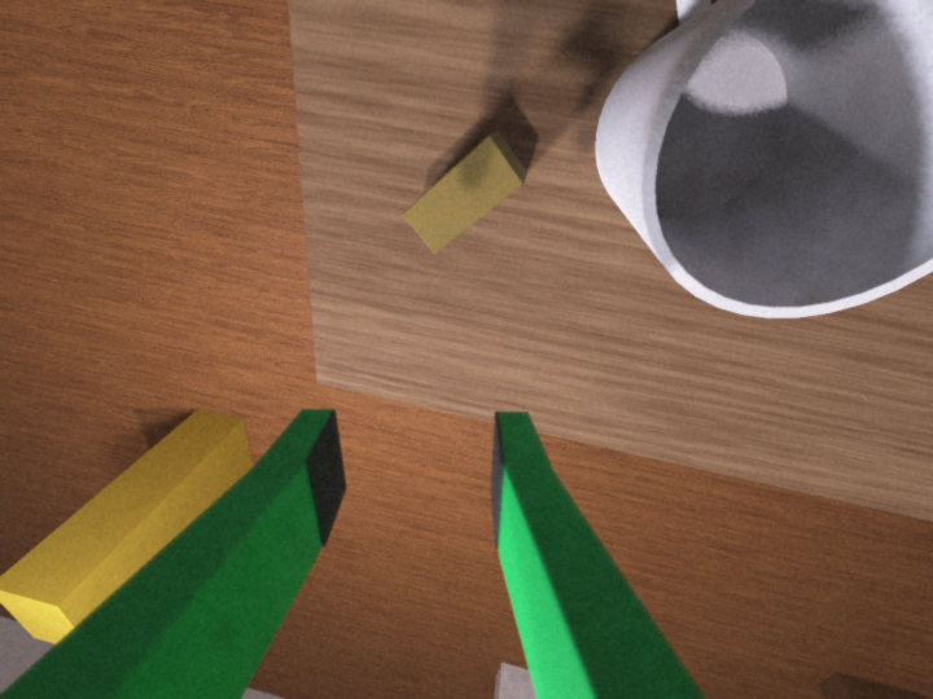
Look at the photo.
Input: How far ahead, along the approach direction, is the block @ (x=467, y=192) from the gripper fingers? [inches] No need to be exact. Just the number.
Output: 4
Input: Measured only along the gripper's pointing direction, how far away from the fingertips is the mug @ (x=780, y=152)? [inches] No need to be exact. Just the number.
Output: 4
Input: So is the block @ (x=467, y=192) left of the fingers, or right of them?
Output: right
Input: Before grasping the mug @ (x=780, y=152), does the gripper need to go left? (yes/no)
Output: No
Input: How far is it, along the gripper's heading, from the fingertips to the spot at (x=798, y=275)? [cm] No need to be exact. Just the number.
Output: 4
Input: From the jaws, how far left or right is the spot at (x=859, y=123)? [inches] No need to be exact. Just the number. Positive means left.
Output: -5
